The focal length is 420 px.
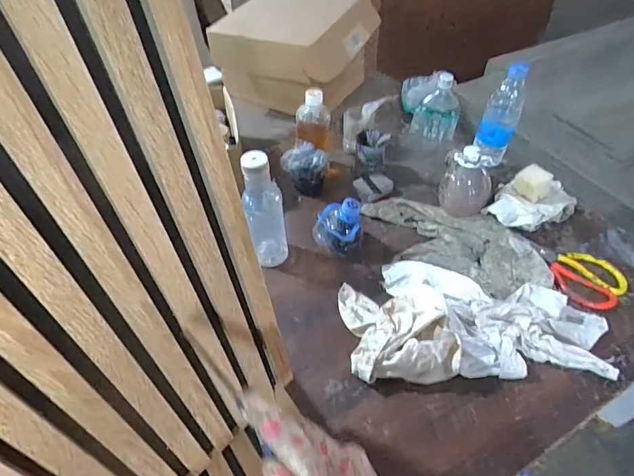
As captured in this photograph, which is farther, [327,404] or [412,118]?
[412,118]

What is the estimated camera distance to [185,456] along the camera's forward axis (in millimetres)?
408

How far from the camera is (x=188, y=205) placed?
0.954 feet

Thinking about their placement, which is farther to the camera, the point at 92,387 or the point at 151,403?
the point at 151,403

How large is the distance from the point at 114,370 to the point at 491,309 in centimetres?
52.1

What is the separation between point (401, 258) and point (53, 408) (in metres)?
0.562

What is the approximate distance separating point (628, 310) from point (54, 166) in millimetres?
784

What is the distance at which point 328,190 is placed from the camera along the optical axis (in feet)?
3.008

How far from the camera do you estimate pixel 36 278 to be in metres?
0.234

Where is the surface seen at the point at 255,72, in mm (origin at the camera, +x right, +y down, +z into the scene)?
(-139, -373, 942)

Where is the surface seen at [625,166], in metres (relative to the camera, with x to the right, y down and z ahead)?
(0.760, -0.177, 1.030)

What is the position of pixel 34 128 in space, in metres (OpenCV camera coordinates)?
(-0.138, -0.053, 0.204)

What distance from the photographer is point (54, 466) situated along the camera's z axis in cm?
29.3

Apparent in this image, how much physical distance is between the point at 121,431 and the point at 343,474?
0.181 meters

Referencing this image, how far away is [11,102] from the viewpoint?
193 millimetres

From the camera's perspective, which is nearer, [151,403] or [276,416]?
[276,416]

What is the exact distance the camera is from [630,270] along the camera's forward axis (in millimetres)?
710

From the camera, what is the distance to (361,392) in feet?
1.899

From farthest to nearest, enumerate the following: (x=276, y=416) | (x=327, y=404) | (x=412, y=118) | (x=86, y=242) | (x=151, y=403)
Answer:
(x=412, y=118), (x=327, y=404), (x=151, y=403), (x=276, y=416), (x=86, y=242)

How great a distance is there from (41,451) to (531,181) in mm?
745

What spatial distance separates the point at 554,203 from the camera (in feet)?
2.416

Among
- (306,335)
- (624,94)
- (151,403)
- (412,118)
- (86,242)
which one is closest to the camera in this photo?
(86,242)

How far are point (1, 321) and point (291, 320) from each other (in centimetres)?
44.6
